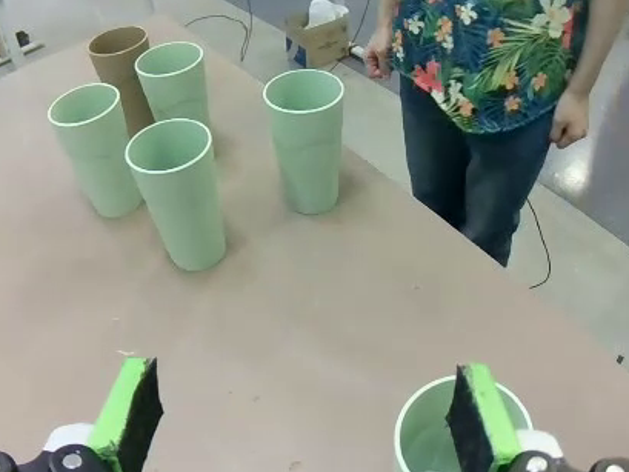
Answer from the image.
In this image, the depth of the spot at pixel (499, 354) is roughly 0.530 meters.
The range from the camera to the spot at pixel (83, 189) is 0.671 meters.
Relative to the camera, the spot at pixel (76, 160) sits at a depth of 0.618 meters.
Seen from the camera, the spot at pixel (325, 402) lies at a depth of 0.507 meters.
From the viewpoint of this photo, the spot at pixel (302, 176) is 0.629 meters away.
The distance between the camera and the spot at pixel (146, 156) comes out to 0.564 meters.
In camera coordinates, the spot at pixel (492, 205) has a depth of 1.027 meters.
